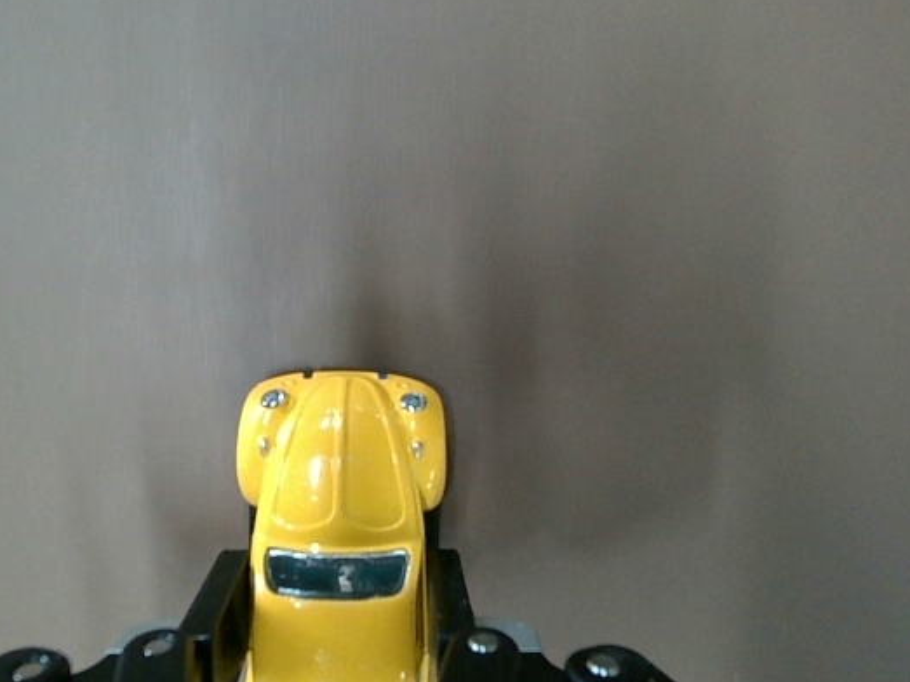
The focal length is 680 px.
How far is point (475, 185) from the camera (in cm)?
16.0
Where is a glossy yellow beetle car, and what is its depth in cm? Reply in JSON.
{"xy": [341, 446], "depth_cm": 14.4}
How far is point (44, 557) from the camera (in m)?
0.170
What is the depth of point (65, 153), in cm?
16.1
